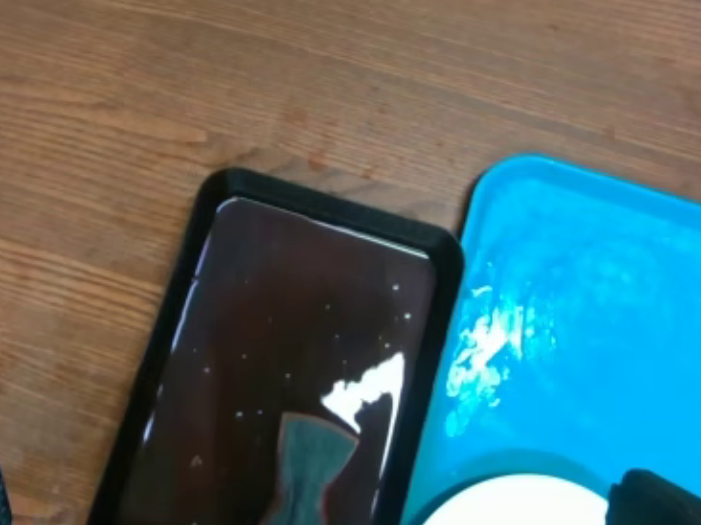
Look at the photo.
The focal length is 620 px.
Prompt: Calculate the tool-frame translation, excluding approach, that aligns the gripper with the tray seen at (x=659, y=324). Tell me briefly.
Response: Move 25.8 centimetres right and 16.1 centimetres down.

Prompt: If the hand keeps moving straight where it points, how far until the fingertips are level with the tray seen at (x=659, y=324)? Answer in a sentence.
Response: The gripper's remaining advance to be level with the tray seen at (x=659, y=324) is 32.6 centimetres.

